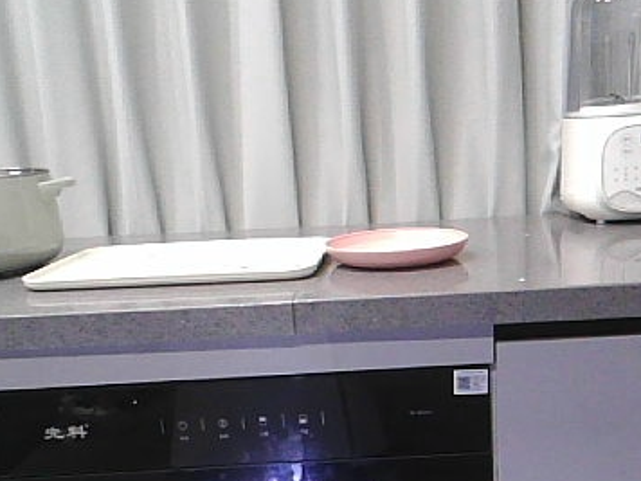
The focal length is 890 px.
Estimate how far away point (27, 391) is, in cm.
104.5
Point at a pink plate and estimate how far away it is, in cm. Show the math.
Position in the image: (434, 247)
Edges: (328, 247), (463, 247)
Apparent size = 463 - 328 = 135 px
True size ≈ 19.5 cm
Distance = focal length * true size / apparent size = 890 * 19.5 / 135 = 128.6 cm
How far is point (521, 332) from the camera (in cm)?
101.5
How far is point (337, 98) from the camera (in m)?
1.561
